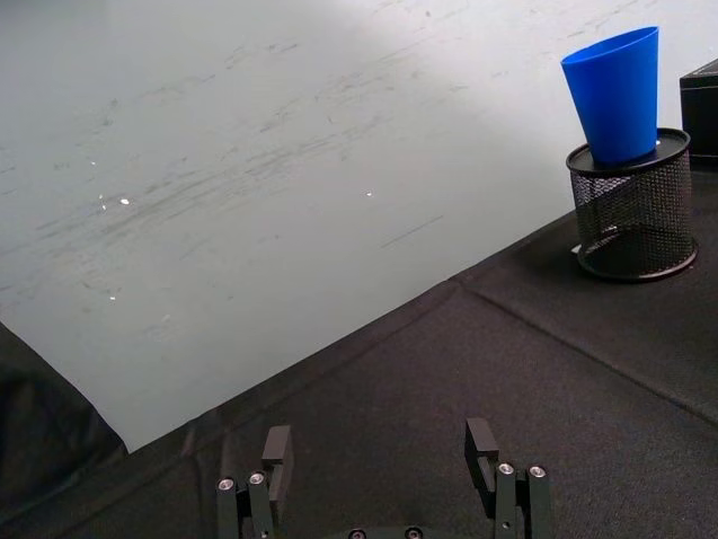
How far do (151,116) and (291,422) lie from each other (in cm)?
44.0

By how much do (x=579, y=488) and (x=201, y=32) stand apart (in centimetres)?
61.7

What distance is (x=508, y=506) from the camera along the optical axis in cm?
13.1

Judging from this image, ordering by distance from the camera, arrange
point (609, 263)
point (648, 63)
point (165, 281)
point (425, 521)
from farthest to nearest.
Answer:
point (165, 281)
point (609, 263)
point (648, 63)
point (425, 521)

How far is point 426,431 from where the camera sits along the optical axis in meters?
0.302

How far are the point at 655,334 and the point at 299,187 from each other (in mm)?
489

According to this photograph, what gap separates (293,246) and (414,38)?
0.353 metres

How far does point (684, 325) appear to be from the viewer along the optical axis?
0.295 metres

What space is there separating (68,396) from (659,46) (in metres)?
1.056

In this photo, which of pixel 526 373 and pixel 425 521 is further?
pixel 526 373

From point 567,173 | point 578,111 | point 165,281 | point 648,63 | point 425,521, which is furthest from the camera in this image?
point 567,173

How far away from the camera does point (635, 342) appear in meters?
0.299

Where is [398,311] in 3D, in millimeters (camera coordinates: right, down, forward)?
(39, 42, 446)

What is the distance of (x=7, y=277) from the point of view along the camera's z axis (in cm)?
58.1

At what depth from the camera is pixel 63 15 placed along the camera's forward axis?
1.681 feet

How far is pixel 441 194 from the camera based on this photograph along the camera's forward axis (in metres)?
0.729

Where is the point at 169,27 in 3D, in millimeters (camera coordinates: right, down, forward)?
(-236, -302, 546)

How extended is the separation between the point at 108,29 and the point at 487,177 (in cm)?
57.8

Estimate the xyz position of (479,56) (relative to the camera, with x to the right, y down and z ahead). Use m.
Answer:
(0.186, -0.327, 0.674)

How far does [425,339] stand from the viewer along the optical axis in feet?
1.278

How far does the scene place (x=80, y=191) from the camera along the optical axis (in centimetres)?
57.4

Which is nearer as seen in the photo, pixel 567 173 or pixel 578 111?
pixel 578 111

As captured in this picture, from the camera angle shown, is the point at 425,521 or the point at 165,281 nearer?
the point at 425,521
